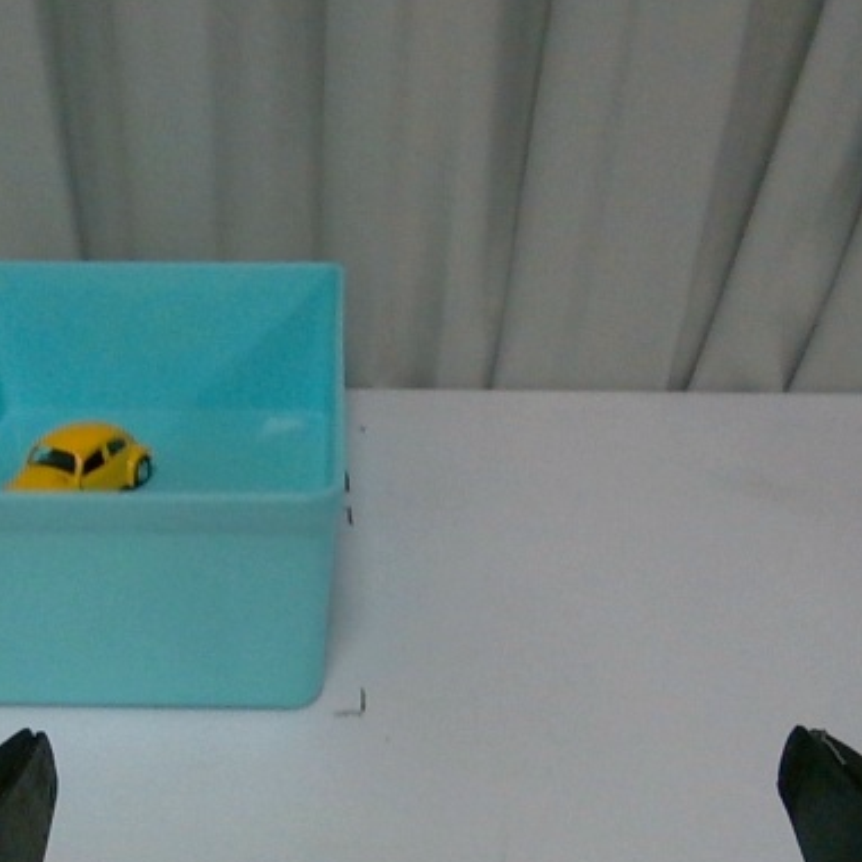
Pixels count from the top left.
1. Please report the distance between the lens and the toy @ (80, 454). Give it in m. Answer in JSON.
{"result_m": 0.510}
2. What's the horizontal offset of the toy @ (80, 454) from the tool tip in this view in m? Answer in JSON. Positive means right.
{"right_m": -0.145}
